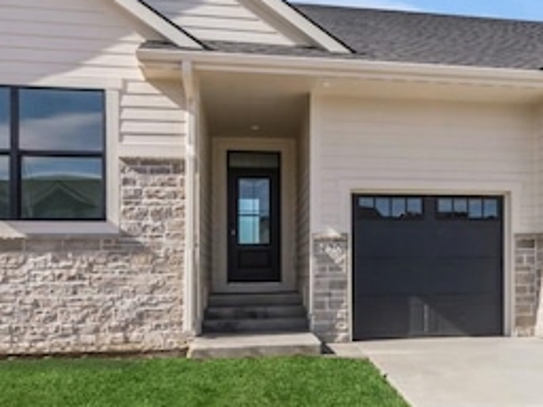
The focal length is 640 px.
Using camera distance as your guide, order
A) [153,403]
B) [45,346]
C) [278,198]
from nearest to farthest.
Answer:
[153,403] → [45,346] → [278,198]

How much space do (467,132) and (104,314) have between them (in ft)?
19.4

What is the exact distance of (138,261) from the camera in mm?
8932

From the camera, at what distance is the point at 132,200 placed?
897 cm

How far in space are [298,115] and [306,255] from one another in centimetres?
245

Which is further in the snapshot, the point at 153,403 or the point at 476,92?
the point at 476,92

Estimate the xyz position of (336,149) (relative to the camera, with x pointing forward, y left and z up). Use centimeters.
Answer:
(963, -101, 82)

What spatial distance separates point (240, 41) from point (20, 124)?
3.11 meters

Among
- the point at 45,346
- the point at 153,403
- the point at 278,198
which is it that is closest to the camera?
the point at 153,403

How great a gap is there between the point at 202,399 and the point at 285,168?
6.81 metres

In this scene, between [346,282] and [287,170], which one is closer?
[346,282]

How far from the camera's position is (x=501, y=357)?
804cm

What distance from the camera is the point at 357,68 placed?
882 cm

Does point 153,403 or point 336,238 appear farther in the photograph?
point 336,238

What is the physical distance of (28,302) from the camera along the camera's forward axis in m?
8.88

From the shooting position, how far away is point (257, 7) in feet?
31.4

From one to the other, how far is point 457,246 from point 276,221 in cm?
381

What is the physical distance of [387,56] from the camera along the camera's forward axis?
9.43 m

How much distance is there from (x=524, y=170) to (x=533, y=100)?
3.69 feet

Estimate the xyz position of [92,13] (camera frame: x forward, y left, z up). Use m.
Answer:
(9.00, 2.27, 2.48)

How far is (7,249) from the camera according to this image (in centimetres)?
891

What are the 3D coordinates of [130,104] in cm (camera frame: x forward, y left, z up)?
(900, 180, 131)

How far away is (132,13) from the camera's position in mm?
8873
